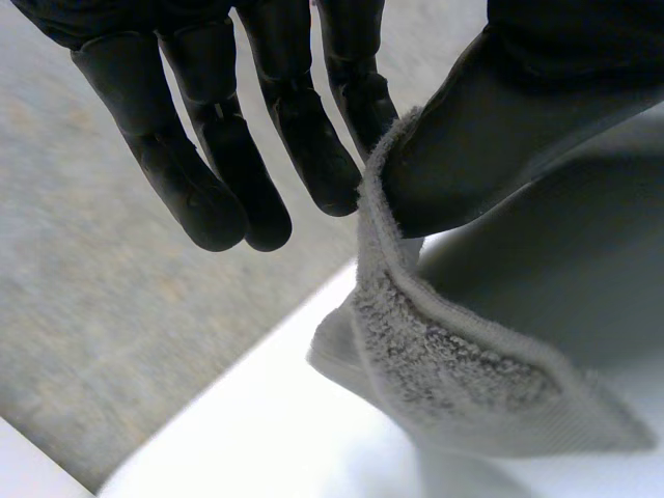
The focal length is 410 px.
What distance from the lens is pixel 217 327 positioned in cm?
60.7

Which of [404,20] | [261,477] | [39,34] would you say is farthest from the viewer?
[404,20]

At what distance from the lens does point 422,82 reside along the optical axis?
0.70m

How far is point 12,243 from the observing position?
522 mm

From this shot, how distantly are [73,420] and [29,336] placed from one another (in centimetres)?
12.9

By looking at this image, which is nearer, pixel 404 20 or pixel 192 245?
pixel 192 245

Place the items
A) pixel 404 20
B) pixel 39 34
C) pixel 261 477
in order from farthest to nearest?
pixel 404 20 → pixel 39 34 → pixel 261 477

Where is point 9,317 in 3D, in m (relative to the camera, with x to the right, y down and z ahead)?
(-0.420, 0.085, 0.525)

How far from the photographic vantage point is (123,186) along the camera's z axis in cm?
56.0

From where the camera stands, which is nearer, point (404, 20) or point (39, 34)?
point (39, 34)

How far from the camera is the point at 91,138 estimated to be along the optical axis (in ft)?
1.79

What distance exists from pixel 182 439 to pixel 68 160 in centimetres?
40.1

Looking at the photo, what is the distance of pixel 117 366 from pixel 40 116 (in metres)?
0.35

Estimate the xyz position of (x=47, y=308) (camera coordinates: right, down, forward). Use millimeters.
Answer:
(-381, 75, 537)

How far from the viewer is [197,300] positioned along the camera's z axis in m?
0.60

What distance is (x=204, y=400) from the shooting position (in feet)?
1.97

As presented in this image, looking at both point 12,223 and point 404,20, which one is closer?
point 12,223

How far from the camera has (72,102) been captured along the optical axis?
536 millimetres

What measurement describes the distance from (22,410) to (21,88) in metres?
0.42

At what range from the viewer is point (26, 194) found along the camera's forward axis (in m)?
0.52

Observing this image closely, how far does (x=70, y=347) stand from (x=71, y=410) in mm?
88

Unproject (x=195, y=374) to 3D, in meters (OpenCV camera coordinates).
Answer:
(-0.203, 0.180, 0.600)

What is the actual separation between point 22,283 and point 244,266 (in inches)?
11.30
